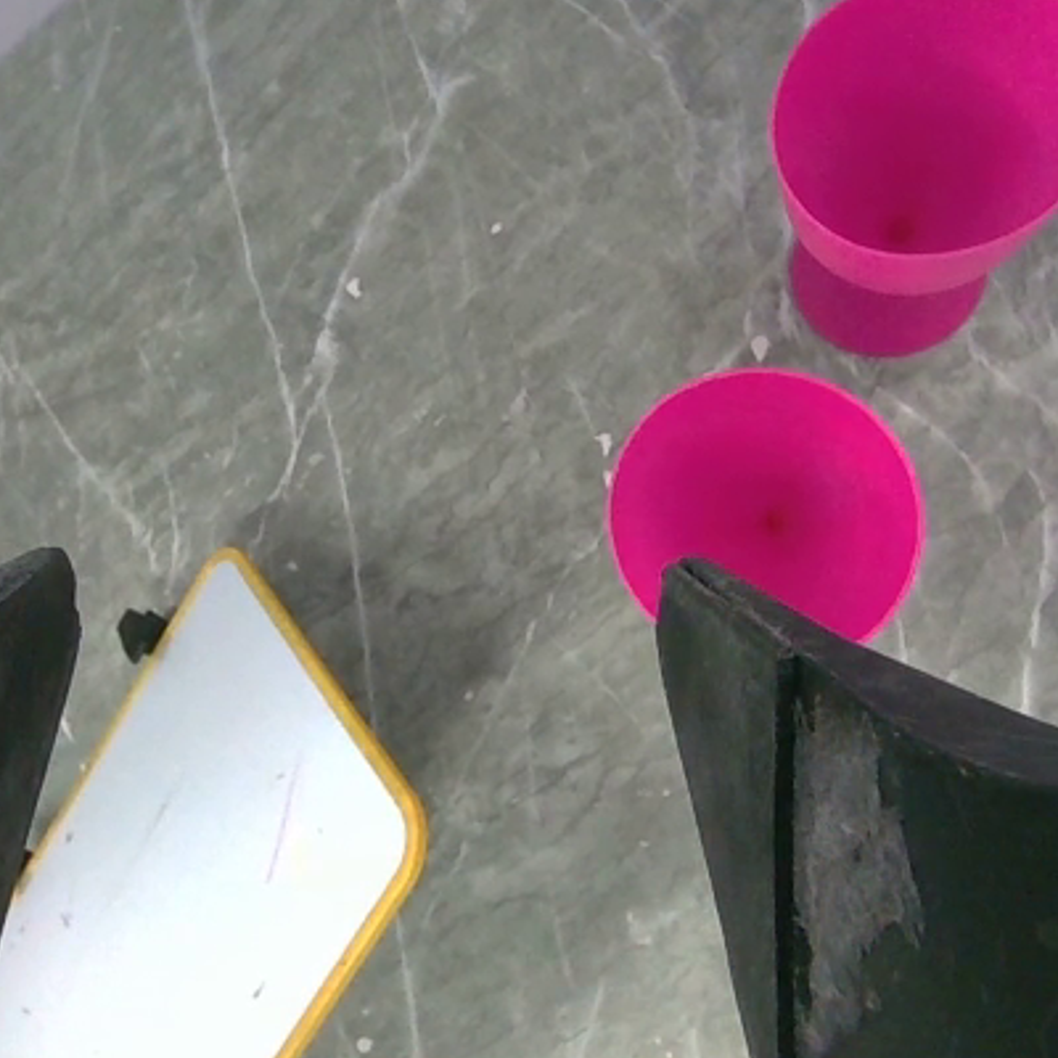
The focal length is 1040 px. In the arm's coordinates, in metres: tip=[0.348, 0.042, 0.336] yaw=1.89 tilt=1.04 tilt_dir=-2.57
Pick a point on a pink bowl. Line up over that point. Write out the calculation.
Pink bowl: pixel (765, 472)
Spot straight below the gripper: (608, 566)
Error right in the picture: about 0.039 m
Error up in the picture: about 0.033 m
Picture right, in the arm's axes = (cos(yaw), sin(yaw)) = (cos(1.89), sin(1.89)) = (-0.314, 0.949)
Picture up, in the arm's axes = (-sin(yaw), cos(yaw)) = (-0.949, -0.314)
Move = error right * picture right + error up * picture up = 0.039 * (-0.314, 0.949) + 0.033 * (-0.949, -0.314) = (-0.044, 0.027) m
New position = tip + move = (0.348, 0.042) + (-0.044, 0.027) = (0.304, 0.069) m
Length of the move = sqrt((-0.044)^2 + 0.027^2) = 0.052 m
Lined up before moving (within 0.02 m)? 0.052 >= 0.02, so no
